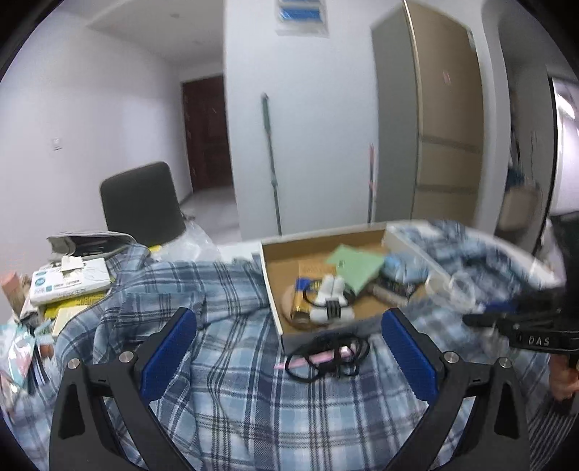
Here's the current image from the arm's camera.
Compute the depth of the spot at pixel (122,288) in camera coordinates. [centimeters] Estimated at 20.7 cm.
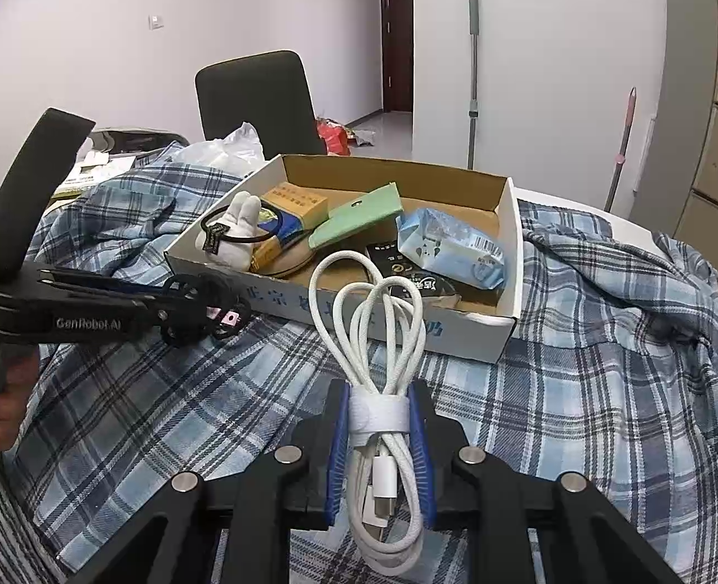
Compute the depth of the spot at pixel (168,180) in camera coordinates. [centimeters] Estimated at 31.9 cm.
